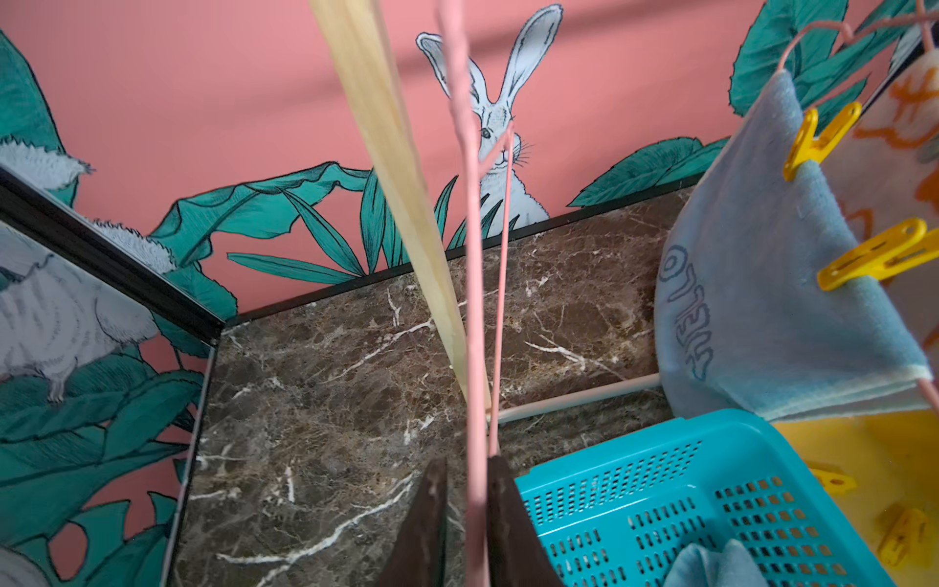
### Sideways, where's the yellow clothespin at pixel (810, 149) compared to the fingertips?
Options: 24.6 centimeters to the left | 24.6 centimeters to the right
24.6 centimeters to the right

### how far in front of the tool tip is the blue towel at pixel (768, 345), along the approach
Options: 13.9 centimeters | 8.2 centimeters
13.9 centimeters

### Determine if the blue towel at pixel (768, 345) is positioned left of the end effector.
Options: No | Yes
No

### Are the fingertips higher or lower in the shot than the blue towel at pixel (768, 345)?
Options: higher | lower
lower

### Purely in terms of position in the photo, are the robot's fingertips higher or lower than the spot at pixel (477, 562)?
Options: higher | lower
higher

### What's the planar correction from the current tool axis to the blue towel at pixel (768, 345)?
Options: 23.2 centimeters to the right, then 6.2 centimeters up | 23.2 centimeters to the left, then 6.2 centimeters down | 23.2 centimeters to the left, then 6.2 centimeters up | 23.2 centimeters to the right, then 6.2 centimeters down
23.2 centimeters to the right, then 6.2 centimeters down

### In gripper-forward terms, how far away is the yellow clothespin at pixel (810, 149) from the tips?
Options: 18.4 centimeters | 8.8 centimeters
18.4 centimeters

